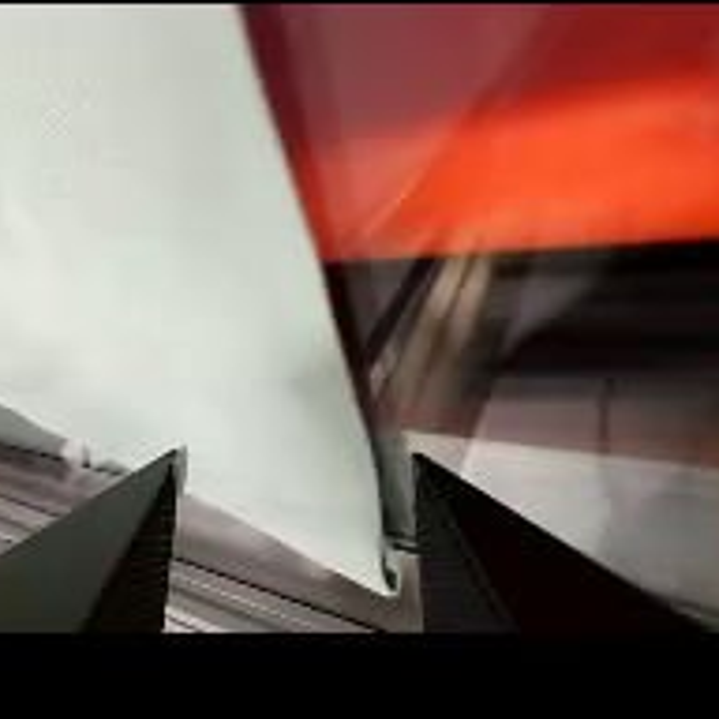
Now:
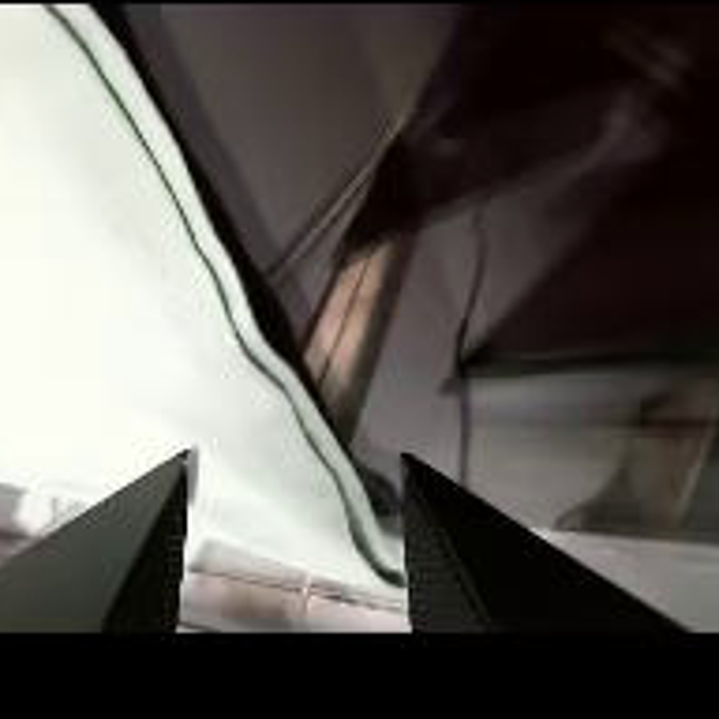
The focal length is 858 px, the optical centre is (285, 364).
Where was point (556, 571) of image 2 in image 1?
on the gripper
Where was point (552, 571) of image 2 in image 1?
on the gripper
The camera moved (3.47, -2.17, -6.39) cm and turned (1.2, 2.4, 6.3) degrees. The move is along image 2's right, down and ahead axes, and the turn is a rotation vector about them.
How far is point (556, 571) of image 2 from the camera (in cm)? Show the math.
Match in image 1: it moves with the camera, so can't triangulate
Depth by eye ≈ 15.4 cm
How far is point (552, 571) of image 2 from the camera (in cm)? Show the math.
Match in image 1: it moves with the camera, so can't triangulate
Depth by eye ≈ 15.4 cm
